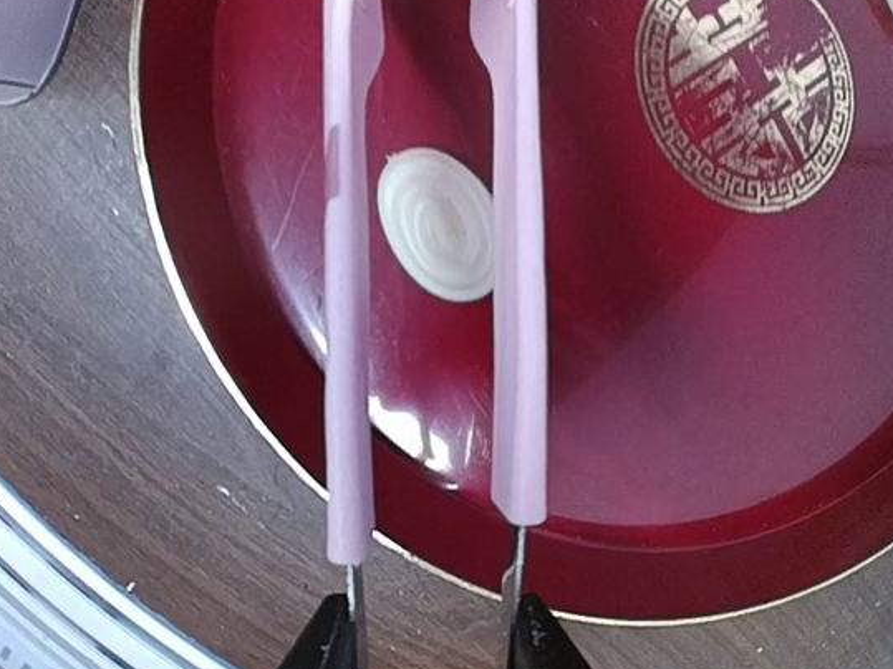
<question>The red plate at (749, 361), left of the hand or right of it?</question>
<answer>The answer is right.</answer>
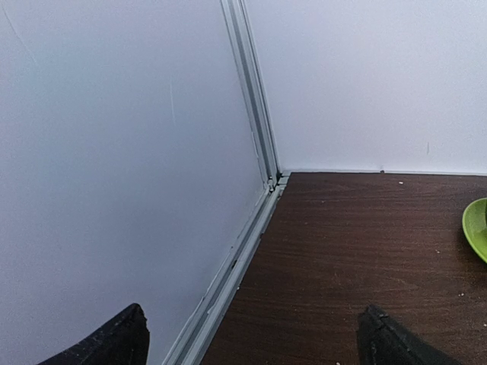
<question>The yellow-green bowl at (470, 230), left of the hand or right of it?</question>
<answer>The answer is right.</answer>
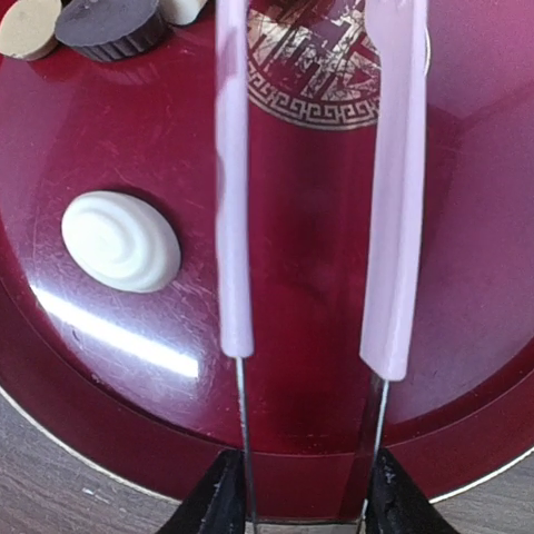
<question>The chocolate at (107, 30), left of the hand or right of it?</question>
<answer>The answer is left.</answer>
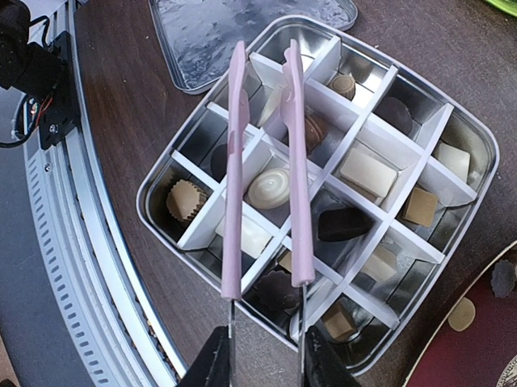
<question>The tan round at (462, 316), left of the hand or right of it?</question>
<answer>The answer is right.</answer>
